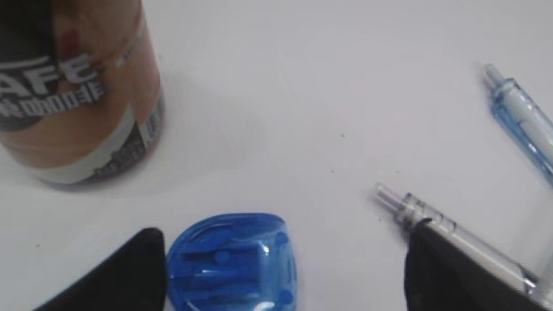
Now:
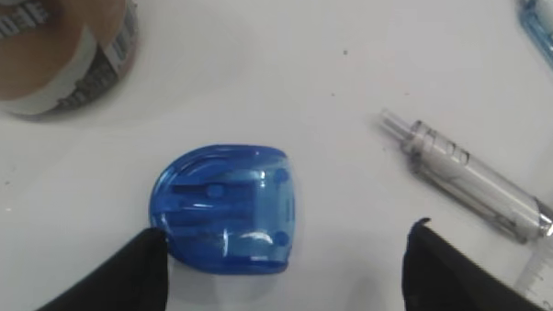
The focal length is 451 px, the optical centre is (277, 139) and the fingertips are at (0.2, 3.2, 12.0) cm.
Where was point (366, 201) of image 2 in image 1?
[363, 267]
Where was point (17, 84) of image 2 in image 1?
[64, 152]
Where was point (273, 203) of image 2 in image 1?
[275, 265]
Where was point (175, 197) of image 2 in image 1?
[186, 264]
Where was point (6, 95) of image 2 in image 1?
[51, 163]
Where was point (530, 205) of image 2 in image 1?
[515, 270]
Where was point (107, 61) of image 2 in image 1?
[140, 137]
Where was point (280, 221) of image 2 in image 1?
[283, 282]
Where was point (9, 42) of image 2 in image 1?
[68, 114]
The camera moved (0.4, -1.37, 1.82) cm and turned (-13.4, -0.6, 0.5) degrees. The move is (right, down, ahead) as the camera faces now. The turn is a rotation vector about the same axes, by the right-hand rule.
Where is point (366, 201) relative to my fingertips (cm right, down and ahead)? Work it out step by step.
Match in image 1: (363, 267)
Lens distortion: small
Without the rotation = (363, 267) rotated by (13.4, 0.6, -0.5) degrees = (365, 158)
Parallax in y = 158 − 201 = -43 px
Pixels from centre = 158 − 139 = 19 px
Depth = (focal length × move down − pixels from centre × move ahead) / parallax = (451 × (-1.37) − 19 × 1.82) / (-43) = (-617.87 − 34.58) / (-43) = -652.45 / (-43) = 15.2 cm
Right of the camera = (x − centre x) × depth / focal length = (366 − 277) × 15.2 / 451 = 3.0 cm
Down from the camera = (y − centre y) × depth / focal length = (201 − 139) × 15.2 / 451 = 2.1 cm
From the fingertips = (right, down, depth) − fingertips = (3.0, 2.1, 15.2) − (0.2, 3.2, 12.0) = (2.8, -1.1, 3.2) cm
Would closing now pinch that exact spot? no
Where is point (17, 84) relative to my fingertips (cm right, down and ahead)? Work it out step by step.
Match in image 1: (64, 152)
Lens distortion: small
Without the rotation = (64, 152) rotated by (13.4, 0.6, -0.5) degrees = (65, 47)
Parallax in x = 65 − 17 = 48 px
Pixels from centre = 65 − 277 = -212 px
Depth = (focal length × move right − pixels from centre × move ahead) / parallax = (451 × 0.4 − (-212) × 1.82) / 48 = (180.4 − (-385.84)) / 48 = 566.24 / 48 = 11.8 cm
Right of the camera = (x − centre x) × depth / focal length = (17 − 277) × 11.8 / 451 = -6.8 cm
Down from the camera = (y − centre y) × depth / focal length = (84 − 139) × 11.8 / 451 = -1.4 cm
From the fingertips = (right, down, depth) − fingertips = (-6.8, -1.4, 11.8) − (0.2, 3.2, 12.0) = (-7.0, -4.6, -0.2) cm
Would closing now pinch that exact spot? no
